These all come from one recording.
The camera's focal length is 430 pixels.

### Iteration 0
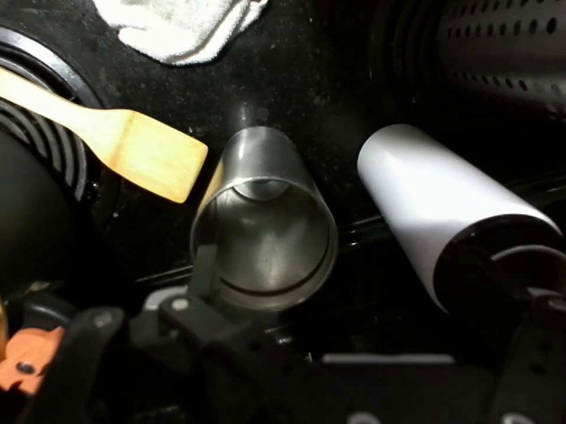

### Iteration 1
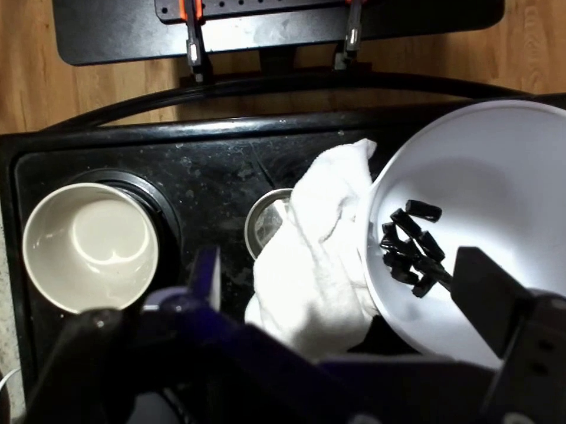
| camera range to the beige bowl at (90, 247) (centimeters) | 55.1 |
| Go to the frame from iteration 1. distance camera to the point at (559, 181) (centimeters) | 50.3 |
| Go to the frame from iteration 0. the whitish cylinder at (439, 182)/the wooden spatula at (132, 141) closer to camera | whitish cylinder |
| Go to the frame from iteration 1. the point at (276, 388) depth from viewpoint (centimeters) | 7.9 |
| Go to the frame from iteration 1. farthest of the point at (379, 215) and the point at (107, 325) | point at (379, 215) |
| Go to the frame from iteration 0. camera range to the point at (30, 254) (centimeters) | 30.3 |
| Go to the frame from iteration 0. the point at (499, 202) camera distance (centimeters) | 22.9 |
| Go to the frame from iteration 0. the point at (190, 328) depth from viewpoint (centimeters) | 10.3 |
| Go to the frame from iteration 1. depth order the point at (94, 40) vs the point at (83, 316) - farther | point at (94, 40) |
